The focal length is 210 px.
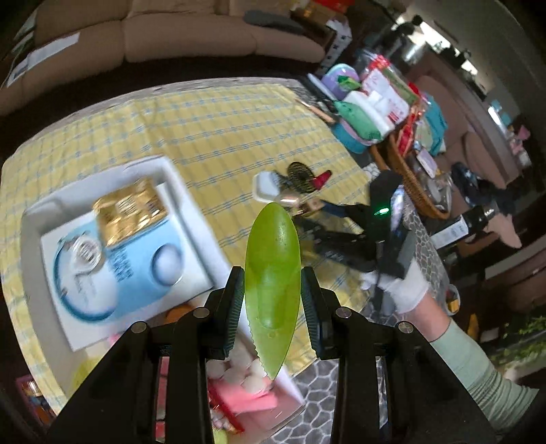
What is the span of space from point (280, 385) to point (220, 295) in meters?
0.16

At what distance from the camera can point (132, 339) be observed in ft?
0.19

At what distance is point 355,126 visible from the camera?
1.539 feet

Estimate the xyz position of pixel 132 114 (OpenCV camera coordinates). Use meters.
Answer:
(-0.252, -0.191, 0.286)

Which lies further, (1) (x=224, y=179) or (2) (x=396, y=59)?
(2) (x=396, y=59)

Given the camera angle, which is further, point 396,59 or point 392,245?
point 396,59

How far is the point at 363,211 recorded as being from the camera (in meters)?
0.31

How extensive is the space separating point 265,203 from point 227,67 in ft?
2.97

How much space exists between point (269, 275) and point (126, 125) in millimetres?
351

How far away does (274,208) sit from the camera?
12.8cm

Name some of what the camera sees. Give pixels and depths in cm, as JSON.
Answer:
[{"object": "white box", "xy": [177, 191], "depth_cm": 20.6}]

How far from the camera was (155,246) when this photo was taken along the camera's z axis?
0.646 feet

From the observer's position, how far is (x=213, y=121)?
14.12 inches

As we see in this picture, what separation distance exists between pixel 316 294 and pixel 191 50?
99.0 cm

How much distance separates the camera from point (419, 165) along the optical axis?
0.49 meters

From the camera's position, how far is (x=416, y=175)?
1.676 feet

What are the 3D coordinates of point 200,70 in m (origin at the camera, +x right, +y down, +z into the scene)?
(-0.327, -0.686, 0.749)

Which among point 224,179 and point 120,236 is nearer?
point 120,236
